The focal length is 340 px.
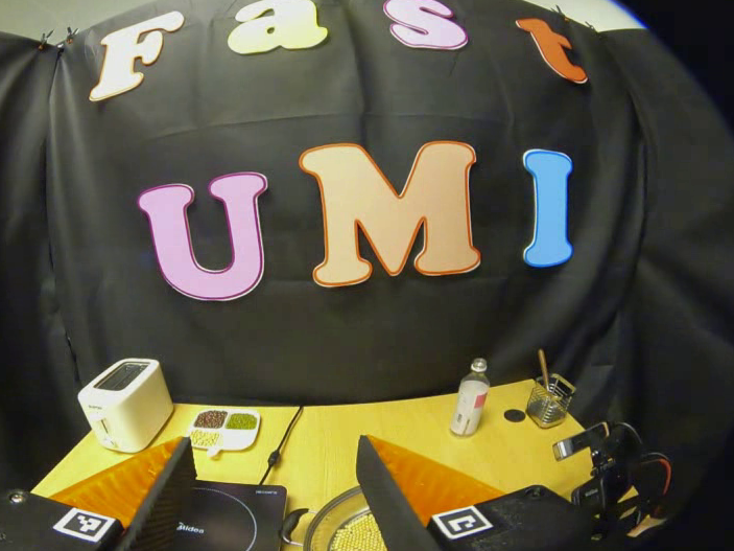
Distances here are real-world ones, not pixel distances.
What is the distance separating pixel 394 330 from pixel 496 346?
0.887ft

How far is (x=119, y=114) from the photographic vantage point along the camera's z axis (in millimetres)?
544

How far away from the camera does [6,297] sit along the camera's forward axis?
0.429 metres

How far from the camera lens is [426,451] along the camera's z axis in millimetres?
559

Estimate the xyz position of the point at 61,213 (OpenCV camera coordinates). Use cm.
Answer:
(-74.4, -20.0, 56.1)

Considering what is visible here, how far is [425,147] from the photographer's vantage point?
0.611 m

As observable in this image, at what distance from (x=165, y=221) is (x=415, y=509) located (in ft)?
2.297

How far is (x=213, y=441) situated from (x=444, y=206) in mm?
695

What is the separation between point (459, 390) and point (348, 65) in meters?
0.769

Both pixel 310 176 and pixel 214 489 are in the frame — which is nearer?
pixel 214 489

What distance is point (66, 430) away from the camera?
0.527 metres

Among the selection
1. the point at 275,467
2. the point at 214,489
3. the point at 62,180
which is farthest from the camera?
the point at 62,180

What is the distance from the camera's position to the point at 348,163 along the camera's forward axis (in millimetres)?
593

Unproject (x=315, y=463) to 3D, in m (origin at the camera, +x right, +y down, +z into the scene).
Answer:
(-0.071, 0.390, 0.519)

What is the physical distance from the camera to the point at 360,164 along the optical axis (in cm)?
59.7

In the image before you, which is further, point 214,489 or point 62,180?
point 62,180

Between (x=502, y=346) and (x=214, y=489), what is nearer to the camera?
(x=214, y=489)

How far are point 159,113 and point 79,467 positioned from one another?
892mm

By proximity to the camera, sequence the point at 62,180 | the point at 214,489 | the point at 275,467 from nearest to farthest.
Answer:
1. the point at 214,489
2. the point at 275,467
3. the point at 62,180

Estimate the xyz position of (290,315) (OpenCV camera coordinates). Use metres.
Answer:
(-0.153, 0.091, 0.656)

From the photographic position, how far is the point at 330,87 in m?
0.581

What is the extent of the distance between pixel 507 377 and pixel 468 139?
638 millimetres

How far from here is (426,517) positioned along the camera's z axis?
7.9cm
